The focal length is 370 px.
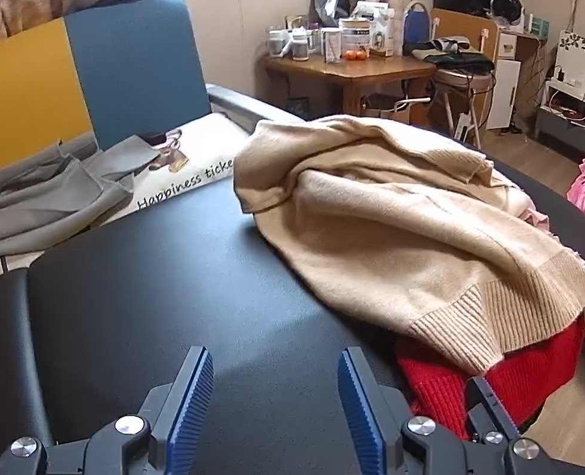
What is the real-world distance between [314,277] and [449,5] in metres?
2.227

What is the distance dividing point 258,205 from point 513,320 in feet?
1.178

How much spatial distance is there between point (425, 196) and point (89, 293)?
0.417 metres

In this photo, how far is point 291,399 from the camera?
30.6 cm

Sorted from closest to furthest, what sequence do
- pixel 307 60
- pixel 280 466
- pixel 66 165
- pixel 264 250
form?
1. pixel 280 466
2. pixel 264 250
3. pixel 66 165
4. pixel 307 60

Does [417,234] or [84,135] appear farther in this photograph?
[84,135]

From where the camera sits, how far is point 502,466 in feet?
0.200

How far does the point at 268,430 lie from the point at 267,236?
25.4cm

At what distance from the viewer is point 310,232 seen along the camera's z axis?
465mm

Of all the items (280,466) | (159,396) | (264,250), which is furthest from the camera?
(264,250)

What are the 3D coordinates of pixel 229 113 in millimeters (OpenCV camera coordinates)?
(-182, -367, 1022)

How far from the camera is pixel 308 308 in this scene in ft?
1.274

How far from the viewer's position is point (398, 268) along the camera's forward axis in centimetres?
37.1

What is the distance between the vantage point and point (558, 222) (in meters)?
0.504

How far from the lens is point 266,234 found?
0.478 m

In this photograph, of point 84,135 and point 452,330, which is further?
point 84,135

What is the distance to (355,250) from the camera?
414 millimetres

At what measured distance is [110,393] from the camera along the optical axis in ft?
0.992

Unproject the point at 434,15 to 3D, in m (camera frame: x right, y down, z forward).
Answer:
(0.817, -1.268, 1.698)

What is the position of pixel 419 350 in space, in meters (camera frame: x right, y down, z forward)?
(0.120, 0.104, 0.317)

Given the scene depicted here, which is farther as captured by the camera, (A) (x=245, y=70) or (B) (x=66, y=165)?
(A) (x=245, y=70)

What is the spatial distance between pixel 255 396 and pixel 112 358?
155mm

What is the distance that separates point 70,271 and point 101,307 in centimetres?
10.0
